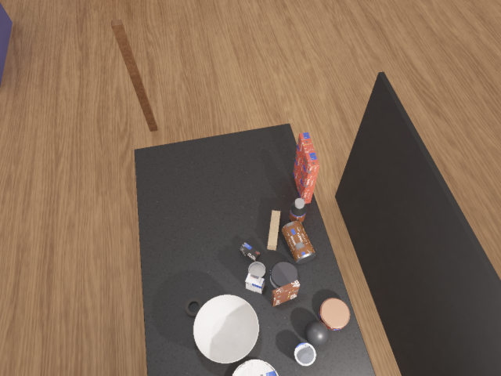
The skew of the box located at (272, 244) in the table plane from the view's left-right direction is 82 degrees.
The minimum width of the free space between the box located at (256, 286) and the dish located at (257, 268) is 0.9 cm.
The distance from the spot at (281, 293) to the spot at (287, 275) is 11.2 cm.
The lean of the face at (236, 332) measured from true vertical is 90 degrees.
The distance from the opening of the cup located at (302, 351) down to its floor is 5.3 cm.
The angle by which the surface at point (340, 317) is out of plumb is 90 degrees.
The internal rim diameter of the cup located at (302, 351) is 4.8 cm.
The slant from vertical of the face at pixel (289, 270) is 90 degrees.
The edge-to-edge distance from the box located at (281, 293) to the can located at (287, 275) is 1.0 cm.
